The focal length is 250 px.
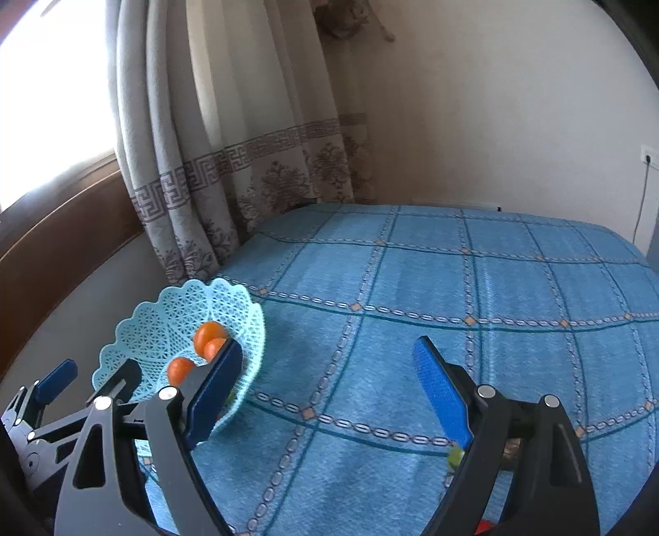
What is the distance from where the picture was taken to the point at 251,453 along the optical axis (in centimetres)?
16.5

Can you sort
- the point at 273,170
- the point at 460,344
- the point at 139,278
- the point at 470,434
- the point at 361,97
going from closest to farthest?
1. the point at 470,434
2. the point at 460,344
3. the point at 139,278
4. the point at 273,170
5. the point at 361,97

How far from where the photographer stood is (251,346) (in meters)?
0.236

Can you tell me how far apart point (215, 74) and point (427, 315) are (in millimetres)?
504

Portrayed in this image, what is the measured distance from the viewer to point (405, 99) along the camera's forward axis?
2.695ft

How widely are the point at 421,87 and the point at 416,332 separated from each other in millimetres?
990

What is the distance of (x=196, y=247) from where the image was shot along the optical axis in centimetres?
32.0

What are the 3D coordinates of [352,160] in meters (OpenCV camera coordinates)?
(0.107, -0.470, 0.995)

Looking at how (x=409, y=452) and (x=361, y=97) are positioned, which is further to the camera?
(x=361, y=97)

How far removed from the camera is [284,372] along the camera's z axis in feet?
0.757

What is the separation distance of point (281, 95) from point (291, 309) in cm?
47.2

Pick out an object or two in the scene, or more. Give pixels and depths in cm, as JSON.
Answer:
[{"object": "blue checked bedspread", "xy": [412, 289], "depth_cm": 28.8}]

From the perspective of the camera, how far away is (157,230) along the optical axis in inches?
11.15

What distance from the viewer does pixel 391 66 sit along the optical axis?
0.748m

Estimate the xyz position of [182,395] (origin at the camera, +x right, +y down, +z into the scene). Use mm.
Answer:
(-50, 42, 70)

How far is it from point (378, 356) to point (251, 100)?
53.2 centimetres

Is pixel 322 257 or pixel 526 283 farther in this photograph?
pixel 322 257

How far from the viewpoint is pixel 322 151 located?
2.228 feet
